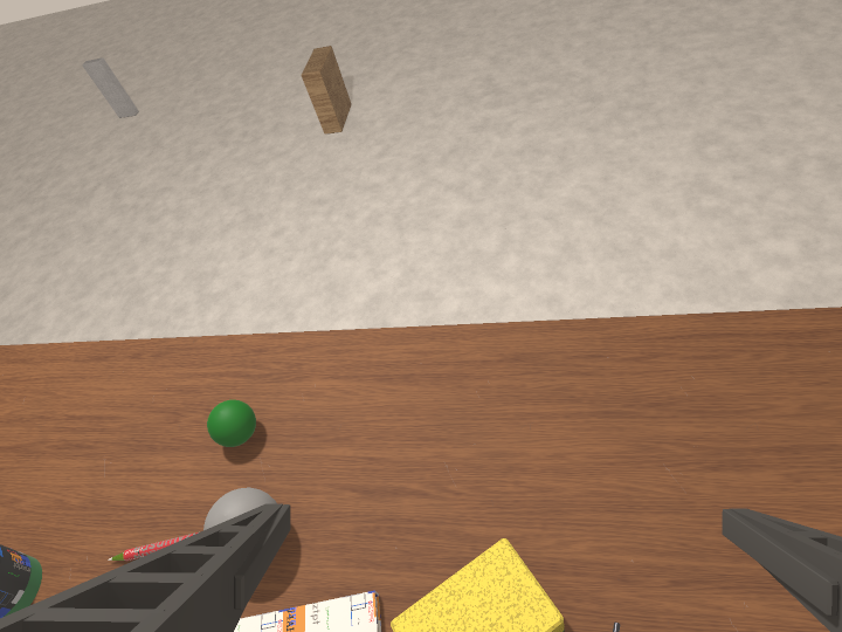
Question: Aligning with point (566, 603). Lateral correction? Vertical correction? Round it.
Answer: You'd go 9 cm to the right and 18 cm down.

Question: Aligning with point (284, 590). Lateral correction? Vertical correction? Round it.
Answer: You'd go 14 cm to the left and 20 cm down.

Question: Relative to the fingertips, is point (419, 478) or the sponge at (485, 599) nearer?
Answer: Go with the sponge at (485, 599).

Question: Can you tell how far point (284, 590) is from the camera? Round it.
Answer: 47 cm or so.

